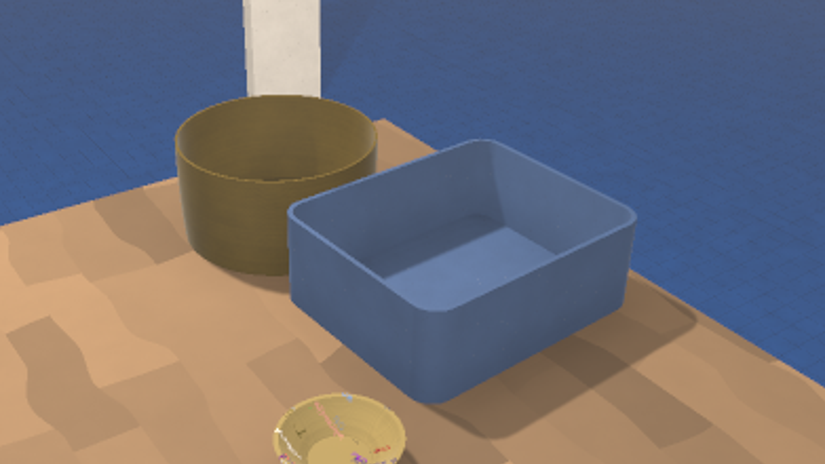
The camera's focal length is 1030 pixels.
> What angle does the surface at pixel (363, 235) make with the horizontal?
Around 90°.
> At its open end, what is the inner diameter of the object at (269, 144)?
Around 8 inches.
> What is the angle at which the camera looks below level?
Around 31°.
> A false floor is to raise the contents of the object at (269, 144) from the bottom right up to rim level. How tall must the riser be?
Around 4 inches.
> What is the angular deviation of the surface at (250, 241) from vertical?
Around 3°.
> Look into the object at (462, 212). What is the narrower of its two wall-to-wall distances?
Around 8 inches.
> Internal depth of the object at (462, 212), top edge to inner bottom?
Around 3 inches.
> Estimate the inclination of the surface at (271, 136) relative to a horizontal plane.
Around 88°.
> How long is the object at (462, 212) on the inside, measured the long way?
Around 9 inches.
